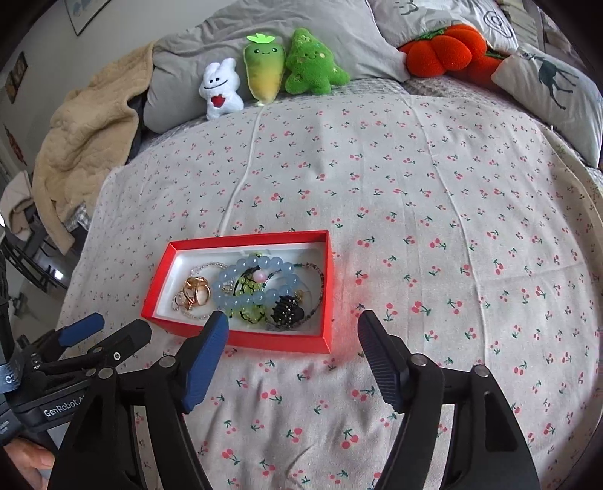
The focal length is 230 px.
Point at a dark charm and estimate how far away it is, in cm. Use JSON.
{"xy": [287, 312], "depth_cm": 17.2}
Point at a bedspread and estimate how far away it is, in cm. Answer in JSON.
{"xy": [466, 232], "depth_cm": 20.6}
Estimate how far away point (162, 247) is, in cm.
31.7
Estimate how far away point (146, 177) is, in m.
0.467
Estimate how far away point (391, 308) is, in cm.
19.3
